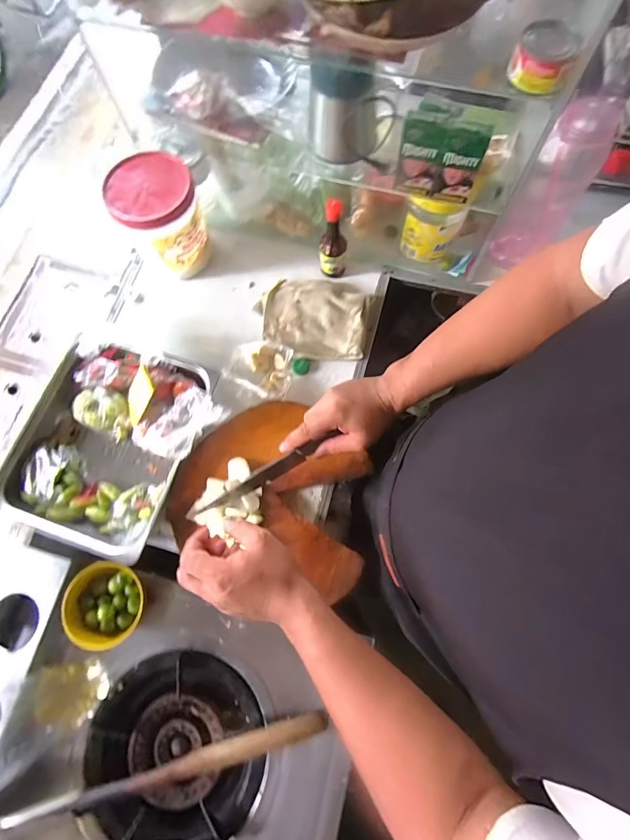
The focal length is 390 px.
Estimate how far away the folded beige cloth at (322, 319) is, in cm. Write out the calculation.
Edge pixels: (260, 307), (370, 307)
True span ≈ 19.7 cm
Span in pixels = 370 - 260 = 110 px
Depth = focal length × true span / span in pixels = 390 × 19.7 / 110 = 69.8 cm
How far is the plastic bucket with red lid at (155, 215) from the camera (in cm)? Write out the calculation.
Edge pixels: (109, 171), (208, 258)
True span ≈ 22.4 cm
Span in pixels = √((208 - 109)² + (258 - 171)²) = 132 px
Depth = focal length × true span / span in pixels = 390 × 22.4 / 132 = 66.2 cm
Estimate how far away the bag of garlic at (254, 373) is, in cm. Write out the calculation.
Edge pixels: (224, 371), (291, 371)
True span ≈ 11.6 cm
Span in pixels = 291 - 224 = 67 px
Depth = focal length × true span / span in pixels = 390 × 11.6 / 67 = 67.5 cm
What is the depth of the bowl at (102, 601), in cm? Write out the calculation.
Edge pixels: (102, 561), (102, 651)
True span ≈ 13.7 cm
Span in pixels = 651 - 561 = 90 px
Depth = focal length × true span / span in pixels = 390 × 13.7 / 90 = 59.4 cm
